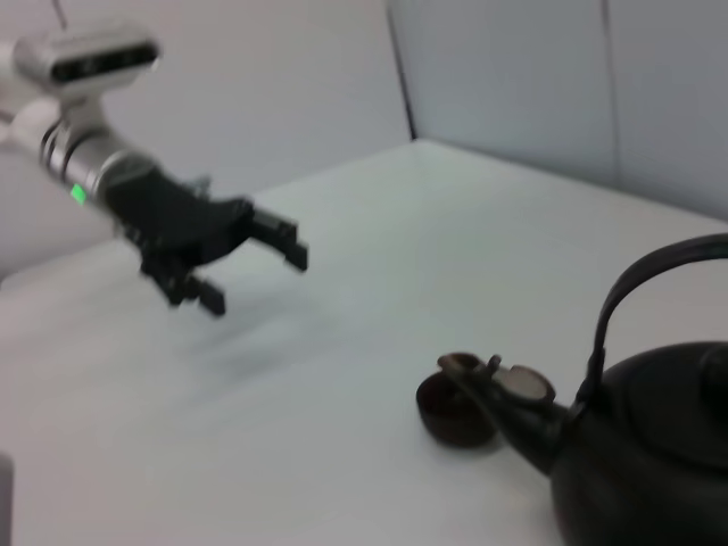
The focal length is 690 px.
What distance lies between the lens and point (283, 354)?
20.86 inches

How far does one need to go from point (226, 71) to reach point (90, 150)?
0.42 meters

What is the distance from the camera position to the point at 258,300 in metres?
0.62

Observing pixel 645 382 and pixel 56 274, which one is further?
pixel 56 274

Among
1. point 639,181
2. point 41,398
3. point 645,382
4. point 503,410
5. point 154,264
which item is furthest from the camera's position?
point 639,181

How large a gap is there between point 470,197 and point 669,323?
1.079 ft

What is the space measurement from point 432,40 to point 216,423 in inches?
23.92

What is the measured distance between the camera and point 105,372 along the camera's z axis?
560mm

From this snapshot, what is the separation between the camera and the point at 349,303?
0.59 metres

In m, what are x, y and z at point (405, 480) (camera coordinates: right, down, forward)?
(0.019, 0.113, 0.379)

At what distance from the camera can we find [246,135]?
2.997 ft

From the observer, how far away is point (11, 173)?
31.87 inches

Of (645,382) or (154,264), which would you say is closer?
(645,382)

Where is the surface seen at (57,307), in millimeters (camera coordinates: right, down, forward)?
(-319, 34, 705)

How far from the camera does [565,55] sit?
2.289ft

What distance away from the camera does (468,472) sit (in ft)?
1.23

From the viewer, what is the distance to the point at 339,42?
92.4 cm

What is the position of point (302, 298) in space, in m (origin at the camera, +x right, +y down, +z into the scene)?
(-0.062, 0.021, 0.612)

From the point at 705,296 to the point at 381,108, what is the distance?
0.60m

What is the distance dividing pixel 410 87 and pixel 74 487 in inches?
28.10

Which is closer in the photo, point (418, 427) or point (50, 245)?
point (418, 427)

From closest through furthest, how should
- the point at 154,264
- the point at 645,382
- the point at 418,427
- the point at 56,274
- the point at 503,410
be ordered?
the point at 645,382 → the point at 503,410 → the point at 418,427 → the point at 154,264 → the point at 56,274

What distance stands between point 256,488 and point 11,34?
633mm
